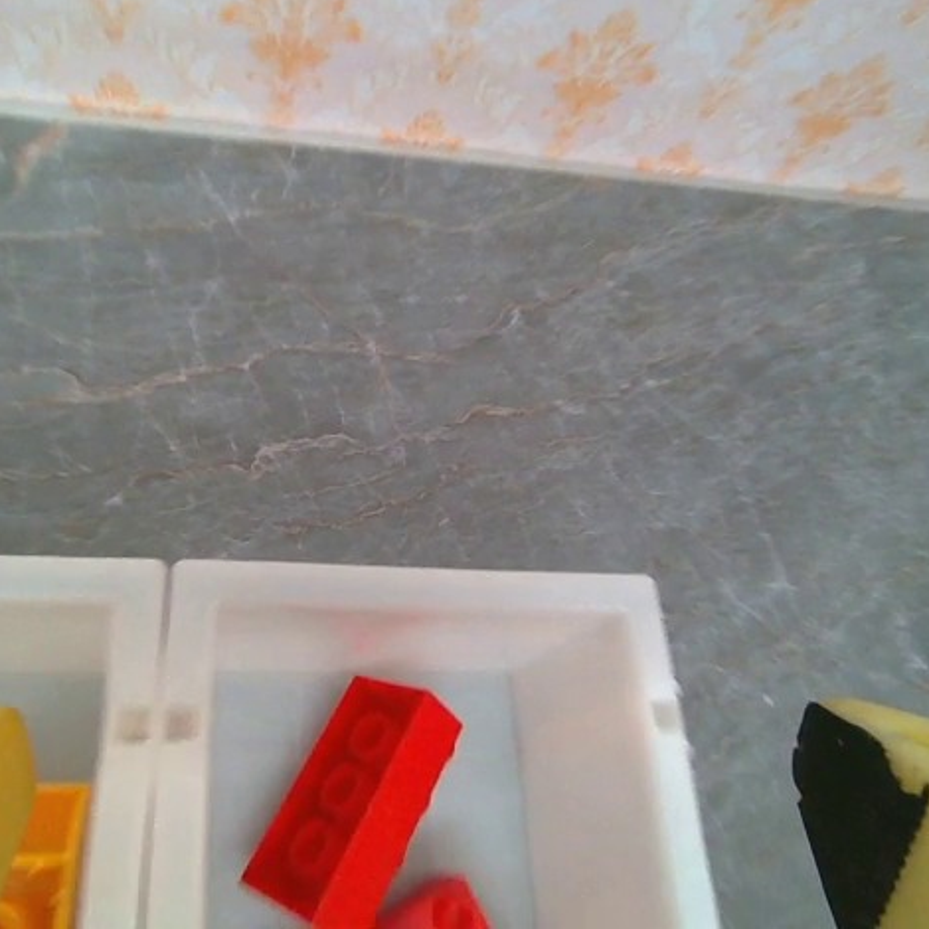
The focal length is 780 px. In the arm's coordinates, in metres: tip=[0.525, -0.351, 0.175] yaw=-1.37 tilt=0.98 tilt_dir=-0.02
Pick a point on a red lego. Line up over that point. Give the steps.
Red lego: pixel (331, 854)
Spot straight below the gripper: (258, 817)
Error right in the picture ≈ 0.015 m
Error up in the picture ≈ -0.009 m
Picture right, in the arm's axes = (cos(yaw), sin(yaw)) = (cos(-1.37), sin(-1.37)) = (0.199, -0.980)
Picture up, in the arm's axes = (-sin(yaw), cos(yaw)) = (0.980, 0.199)
Move = error right × picture right + error up × picture up = 0.015 × (0.199, -0.980) + (-0.009) × (0.980, 0.199) = (-0.006, -0.016) m
Target = tip + move = (0.525, -0.351) + (-0.006, -0.016) = (0.519, -0.367) m
Distance to move = √((-0.006)² + (-0.016)²) = 0.017 m
Lined up before moving (within 0.02 m)? 0.017 < 0.02, so yes
